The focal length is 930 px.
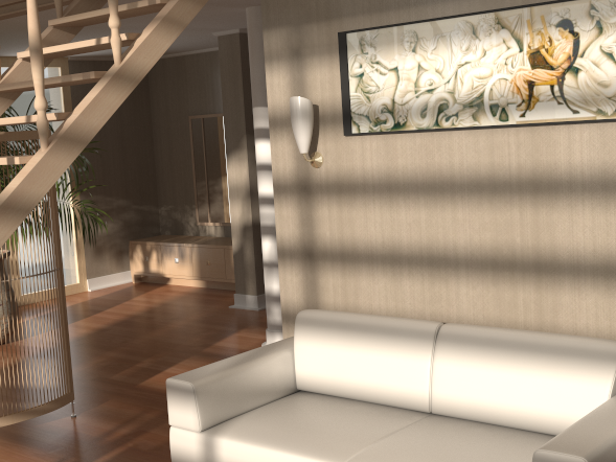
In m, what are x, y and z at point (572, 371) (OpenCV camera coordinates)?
(0.94, 0.50, 3.40)

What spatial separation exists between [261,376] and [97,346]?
3279 millimetres

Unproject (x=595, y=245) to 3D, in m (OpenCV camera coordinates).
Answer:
(1.14, 0.06, 3.77)

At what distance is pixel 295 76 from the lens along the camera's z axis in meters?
4.58

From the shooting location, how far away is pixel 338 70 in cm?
442

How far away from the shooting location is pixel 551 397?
343 cm

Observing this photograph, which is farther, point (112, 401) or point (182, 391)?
point (112, 401)

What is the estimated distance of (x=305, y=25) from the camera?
14.8 feet

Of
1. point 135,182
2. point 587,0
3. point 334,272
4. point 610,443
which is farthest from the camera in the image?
point 135,182

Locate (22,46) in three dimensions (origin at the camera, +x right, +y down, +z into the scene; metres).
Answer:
(-2.46, -1.59, 7.83)

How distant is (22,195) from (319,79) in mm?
1606

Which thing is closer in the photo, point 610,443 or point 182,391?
point 610,443

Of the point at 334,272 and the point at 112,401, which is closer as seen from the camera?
the point at 334,272

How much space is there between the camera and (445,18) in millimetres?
4015

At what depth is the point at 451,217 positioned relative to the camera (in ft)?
13.6

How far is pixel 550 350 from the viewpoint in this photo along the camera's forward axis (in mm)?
3465

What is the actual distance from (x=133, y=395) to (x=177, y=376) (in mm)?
1927

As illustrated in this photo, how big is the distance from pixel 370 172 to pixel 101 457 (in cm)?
193

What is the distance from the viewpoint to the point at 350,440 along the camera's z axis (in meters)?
3.48

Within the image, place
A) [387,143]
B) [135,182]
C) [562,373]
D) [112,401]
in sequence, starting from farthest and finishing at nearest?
[135,182] → [112,401] → [387,143] → [562,373]

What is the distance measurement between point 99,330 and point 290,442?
433cm

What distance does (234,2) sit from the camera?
6.07 m

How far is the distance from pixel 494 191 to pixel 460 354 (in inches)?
29.9
